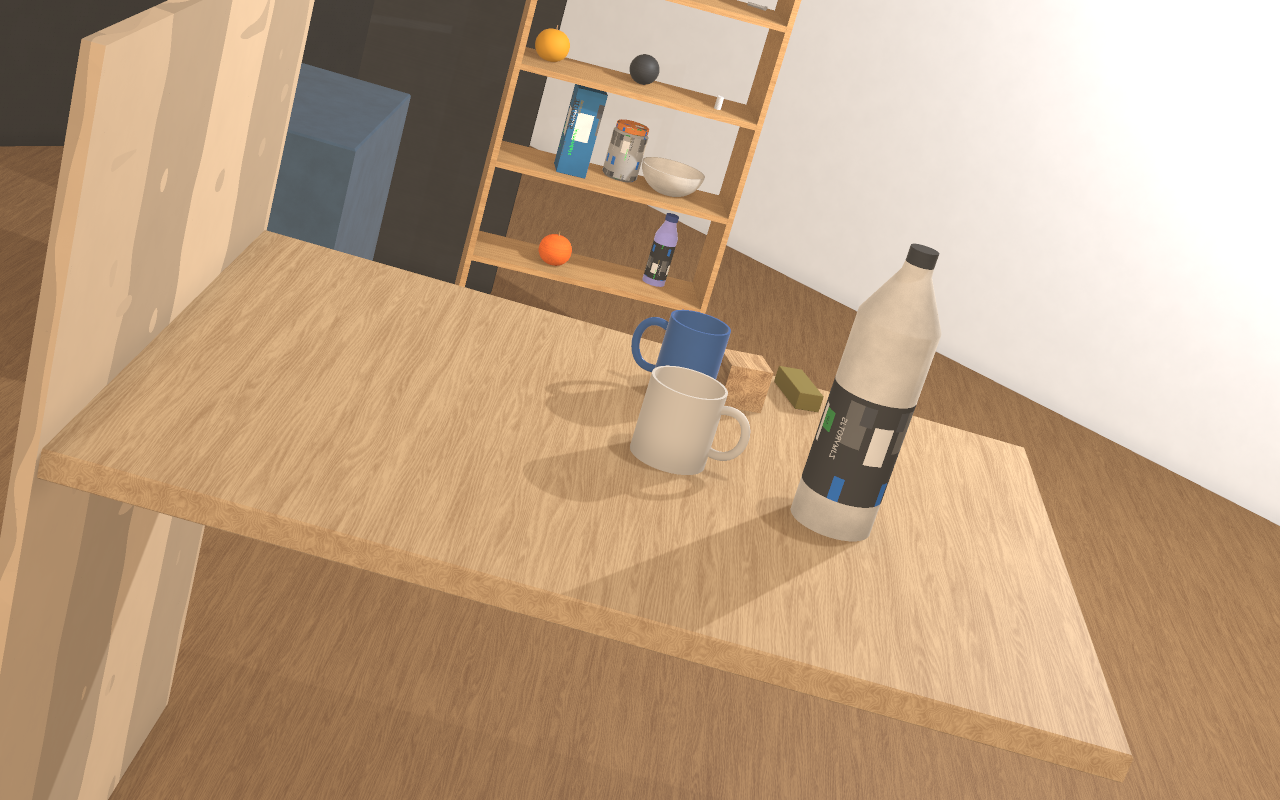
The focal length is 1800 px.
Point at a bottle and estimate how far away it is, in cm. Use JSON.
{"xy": [871, 403], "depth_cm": 181.2}
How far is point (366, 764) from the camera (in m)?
2.53
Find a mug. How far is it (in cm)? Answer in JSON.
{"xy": [683, 421], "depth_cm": 188.5}
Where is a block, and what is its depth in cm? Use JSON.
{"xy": [745, 380], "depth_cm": 212.5}
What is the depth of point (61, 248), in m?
1.50
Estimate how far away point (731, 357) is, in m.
2.14
